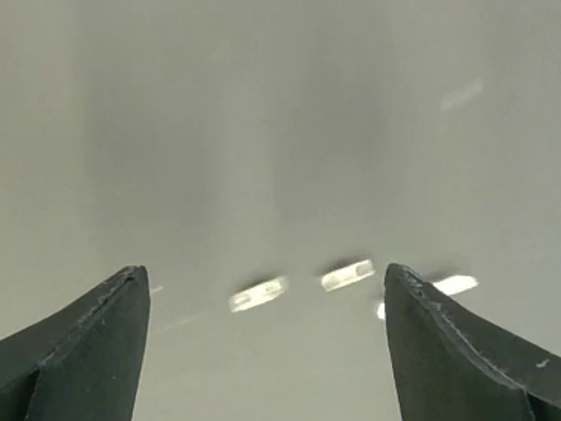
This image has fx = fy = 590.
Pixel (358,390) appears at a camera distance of 262 mm.
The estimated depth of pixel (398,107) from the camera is 244 mm.
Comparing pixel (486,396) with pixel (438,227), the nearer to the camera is pixel (486,396).
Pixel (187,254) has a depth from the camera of 244 mm.
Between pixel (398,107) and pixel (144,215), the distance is 114 mm.
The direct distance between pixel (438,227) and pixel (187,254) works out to 107 mm.
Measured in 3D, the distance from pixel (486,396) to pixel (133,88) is 189 mm.
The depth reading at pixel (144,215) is 239 mm.
